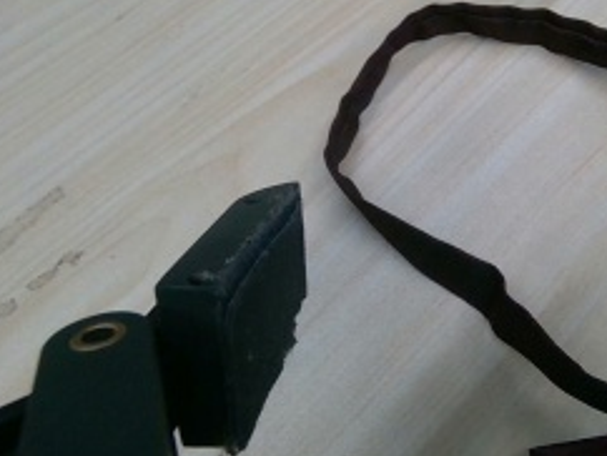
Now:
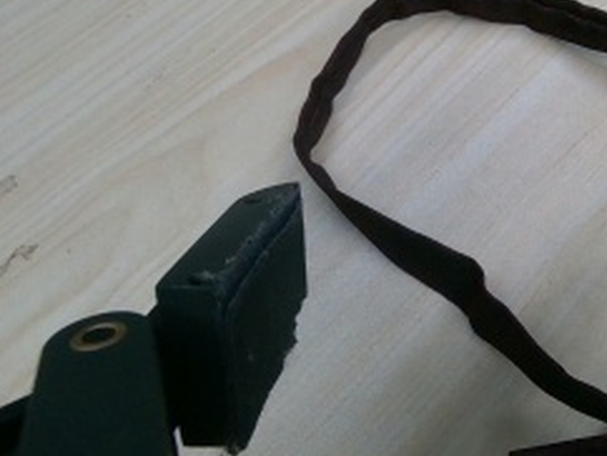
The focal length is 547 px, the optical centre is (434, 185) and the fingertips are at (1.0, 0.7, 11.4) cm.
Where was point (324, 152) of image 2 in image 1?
[352, 165]
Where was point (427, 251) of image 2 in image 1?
[450, 259]
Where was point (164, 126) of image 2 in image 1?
[200, 141]
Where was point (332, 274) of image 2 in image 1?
[360, 280]
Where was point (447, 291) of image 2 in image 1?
[469, 297]
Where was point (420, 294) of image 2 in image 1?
[443, 299]
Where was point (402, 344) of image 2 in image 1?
[427, 346]
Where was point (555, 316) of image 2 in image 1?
[572, 321]
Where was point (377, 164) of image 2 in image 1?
[402, 176]
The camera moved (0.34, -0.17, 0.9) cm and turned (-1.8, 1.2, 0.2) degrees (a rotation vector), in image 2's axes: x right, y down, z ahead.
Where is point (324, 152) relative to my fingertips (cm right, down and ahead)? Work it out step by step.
Match in image 1: (352, 165)
Lens distortion: small
Without the rotation = (352, 165) rotated by (1.8, -1.2, -0.2) degrees = (340, 148)
Disparity in x = 340 - 324 = 16 px
Pixels from centre = 340 - 434 = -94 px
Depth = (focal length * move right - pixels from centre * move ahead) / disparity = (547 * 0.34 - (-94) * 0.9) / 16 = (185.98 - (-84.6)) / 16 = 270.58 / 16 = 16.9 cm
Right of the camera = (x - centre x) * depth / focal length = (324 - 434) * 16.9 / 547 = -3.4 cm
Down from the camera = (y - centre y) * depth / focal length = (152 - 185) * 16.9 / 547 = -1.0 cm
From the fingertips = (right, down, depth) - fingertips = (-3.4, -1.0, 16.9) - (1.0, 0.7, 11.4) = (-4.4, -1.7, 5.5) cm
If I closed now, would that point be between the fingertips? no
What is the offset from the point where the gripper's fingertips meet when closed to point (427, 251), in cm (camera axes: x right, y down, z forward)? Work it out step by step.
Match in image 1: (450, 259)
Lens distortion: small
Without the rotation = (450, 259) rotated by (1.8, -1.2, -0.2) degrees = (439, 242)
Disparity in x = 439 - 427 = 12 px
Pixels from centre = 439 - 434 = 5 px
Depth = (focal length * move right - pixels from centre * move ahead) / disparity = (547 * 0.34 - 5 * 0.9) / 12 = (185.98 - 4.5) / 12 = 181.48 / 12 = 15.1 cm
Right of the camera = (x - centre x) * depth / focal length = (427 - 434) * 15.1 / 547 = -0.2 cm
Down from the camera = (y - centre y) * depth / focal length = (251 - 185) * 15.1 / 547 = 1.8 cm
From the fingertips = (right, down, depth) - fingertips = (-0.2, 1.8, 15.1) - (1.0, 0.7, 11.4) = (-1.2, 1.1, 3.7) cm
If I closed now, would that point be between the fingertips? no
